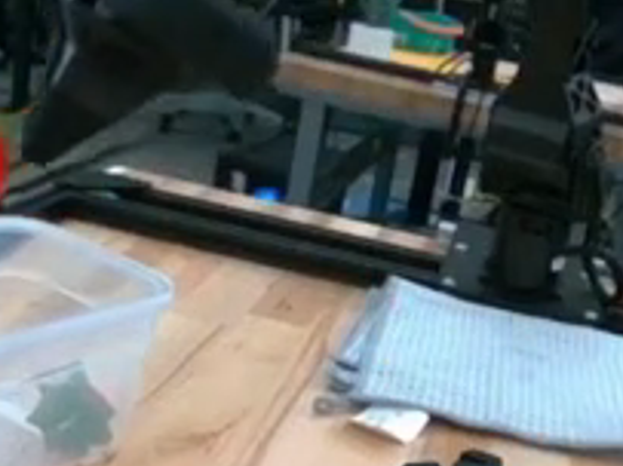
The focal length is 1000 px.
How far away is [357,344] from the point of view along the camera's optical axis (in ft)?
2.130

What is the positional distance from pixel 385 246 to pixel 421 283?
0.277 ft

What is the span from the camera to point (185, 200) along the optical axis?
0.885m

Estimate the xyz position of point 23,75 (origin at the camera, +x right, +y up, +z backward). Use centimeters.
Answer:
(-143.9, 77.8, -514.4)

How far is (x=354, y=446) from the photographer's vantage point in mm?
532

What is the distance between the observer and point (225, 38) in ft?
1.184

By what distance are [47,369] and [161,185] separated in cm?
50.9

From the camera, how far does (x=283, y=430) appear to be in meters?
0.539

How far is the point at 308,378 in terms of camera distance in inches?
23.95

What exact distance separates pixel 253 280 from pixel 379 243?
14.0cm

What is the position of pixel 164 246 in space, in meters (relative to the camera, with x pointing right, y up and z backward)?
(-0.117, -0.013, -0.804)

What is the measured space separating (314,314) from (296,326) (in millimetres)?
30

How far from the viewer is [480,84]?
2.195m

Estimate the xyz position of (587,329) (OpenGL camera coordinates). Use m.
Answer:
(0.208, -0.073, -0.737)

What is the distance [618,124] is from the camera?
2.128 meters

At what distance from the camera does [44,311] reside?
509 mm
